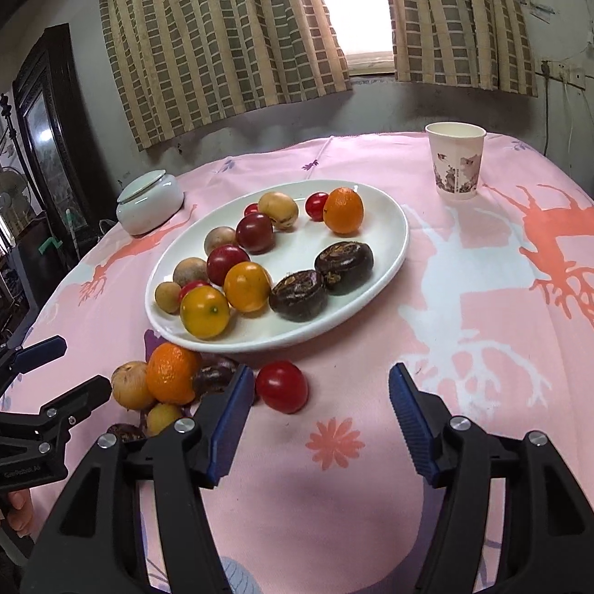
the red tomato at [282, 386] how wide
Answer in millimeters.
Around 34 mm
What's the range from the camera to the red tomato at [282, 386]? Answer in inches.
Around 6.2 in
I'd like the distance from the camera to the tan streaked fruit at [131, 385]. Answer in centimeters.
Around 16.5 cm
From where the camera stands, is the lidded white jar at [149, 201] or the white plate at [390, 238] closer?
The white plate
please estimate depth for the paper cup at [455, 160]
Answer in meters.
Around 0.256 m
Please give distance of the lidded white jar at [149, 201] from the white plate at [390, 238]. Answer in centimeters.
Around 40.8 cm
